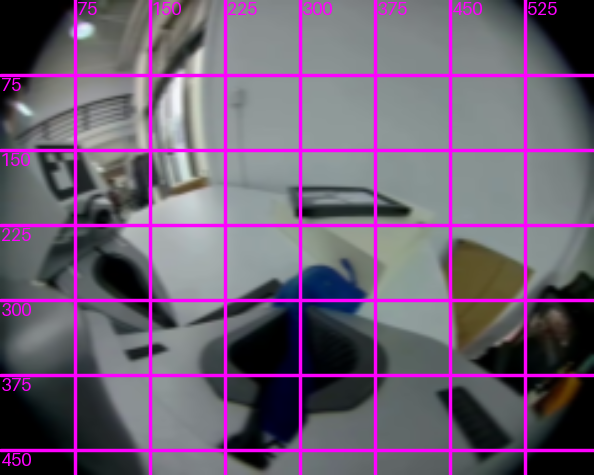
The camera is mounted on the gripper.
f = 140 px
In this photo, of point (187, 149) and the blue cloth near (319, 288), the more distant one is point (187, 149).
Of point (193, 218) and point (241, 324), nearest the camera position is point (241, 324).
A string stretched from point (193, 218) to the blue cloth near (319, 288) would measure 426 millimeters.
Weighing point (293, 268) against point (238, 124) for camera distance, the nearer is point (293, 268).
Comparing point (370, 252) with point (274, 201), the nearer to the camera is point (370, 252).
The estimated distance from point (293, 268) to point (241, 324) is 125 millimeters.
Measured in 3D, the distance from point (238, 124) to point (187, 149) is 1326 millimeters.
